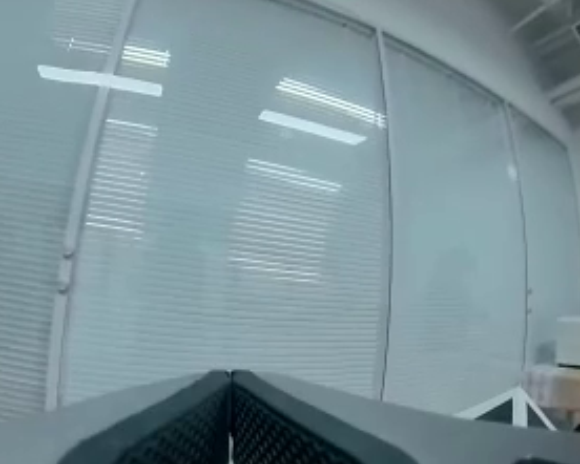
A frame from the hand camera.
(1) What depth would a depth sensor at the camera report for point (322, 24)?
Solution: 1248 mm, roughly.
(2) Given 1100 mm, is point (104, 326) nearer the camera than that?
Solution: yep
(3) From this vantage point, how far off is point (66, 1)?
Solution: 768 mm.
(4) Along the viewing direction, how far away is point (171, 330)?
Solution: 828 mm from the camera.
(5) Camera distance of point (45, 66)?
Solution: 727 mm or so.
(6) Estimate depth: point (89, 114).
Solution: Around 782 mm.
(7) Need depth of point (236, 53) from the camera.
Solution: I'd estimate 1036 mm.
